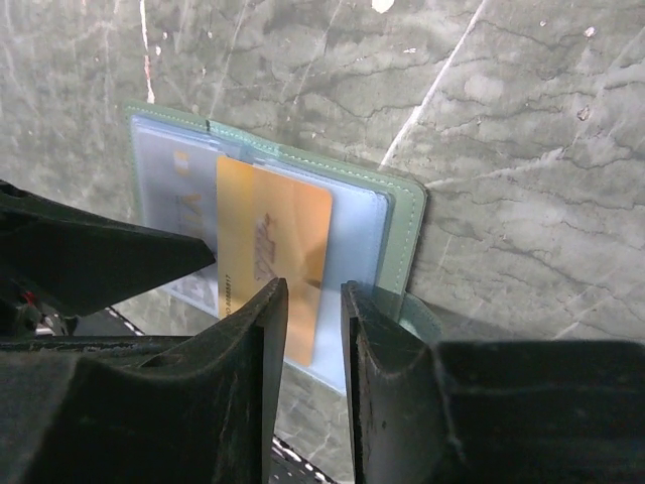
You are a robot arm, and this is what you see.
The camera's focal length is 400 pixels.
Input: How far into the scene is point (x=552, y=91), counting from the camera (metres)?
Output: 0.10 metres
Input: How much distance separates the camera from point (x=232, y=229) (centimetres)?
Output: 18 centimetres
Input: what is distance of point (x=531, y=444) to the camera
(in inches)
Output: 1 inch
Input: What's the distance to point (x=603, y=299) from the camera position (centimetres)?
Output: 11 centimetres
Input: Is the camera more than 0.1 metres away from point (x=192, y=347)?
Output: No
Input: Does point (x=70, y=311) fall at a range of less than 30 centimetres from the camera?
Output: Yes
